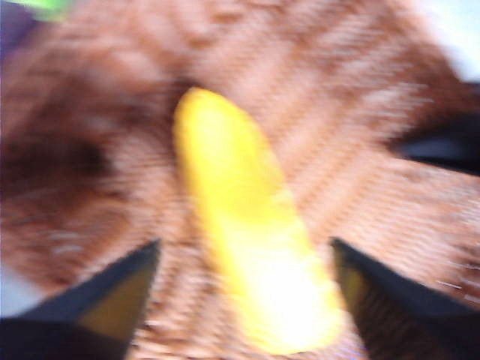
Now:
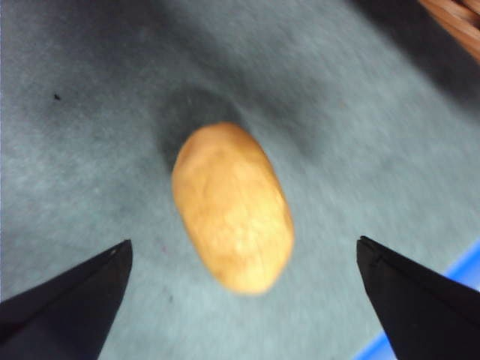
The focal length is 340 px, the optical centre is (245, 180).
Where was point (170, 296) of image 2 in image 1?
out of view
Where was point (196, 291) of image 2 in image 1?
out of view
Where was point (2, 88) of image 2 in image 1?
out of view
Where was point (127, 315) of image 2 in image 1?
out of view
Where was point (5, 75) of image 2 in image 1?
out of view
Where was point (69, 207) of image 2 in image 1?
out of view
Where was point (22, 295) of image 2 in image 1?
on the gripper
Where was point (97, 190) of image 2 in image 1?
out of view
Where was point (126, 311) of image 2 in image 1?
out of view
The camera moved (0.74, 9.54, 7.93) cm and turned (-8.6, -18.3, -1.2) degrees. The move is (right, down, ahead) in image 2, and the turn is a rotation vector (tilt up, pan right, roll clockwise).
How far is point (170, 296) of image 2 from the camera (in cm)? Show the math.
Match in image 1: out of view, so can't triangulate
Depth by eye ≈ 22.3 cm
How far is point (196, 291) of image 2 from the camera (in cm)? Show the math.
Match in image 1: out of view, so can't triangulate
Depth by eye ≈ 22.3 cm
